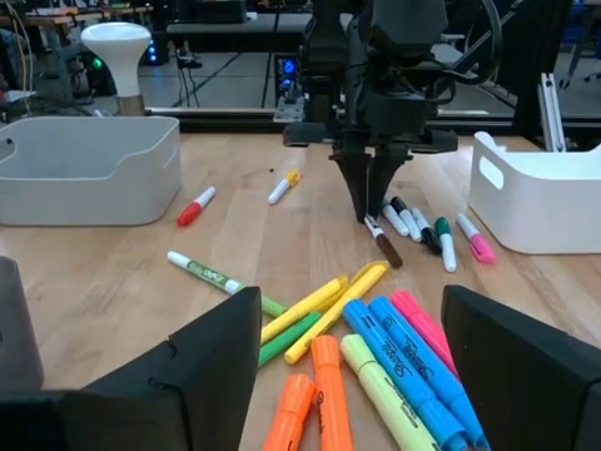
What distance separates the spot at x=138, y=112 from the camera?
=> Maybe 63.7 cm.
Which is closer: the spot at x=100, y=158, the spot at x=387, y=29?
=> Looks like the spot at x=387, y=29.
In this picture, how far from the camera is the spot at x=278, y=202?
=> Depth: 49.3 cm.
